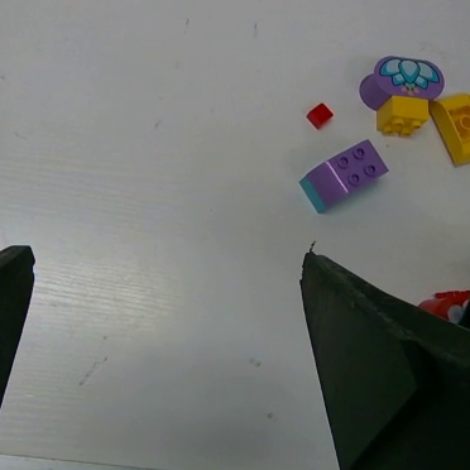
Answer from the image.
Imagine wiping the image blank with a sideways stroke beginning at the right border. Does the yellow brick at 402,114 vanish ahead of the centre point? Yes.
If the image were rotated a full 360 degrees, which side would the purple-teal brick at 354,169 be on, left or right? Right.
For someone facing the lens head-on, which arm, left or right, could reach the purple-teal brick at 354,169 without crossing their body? Left.
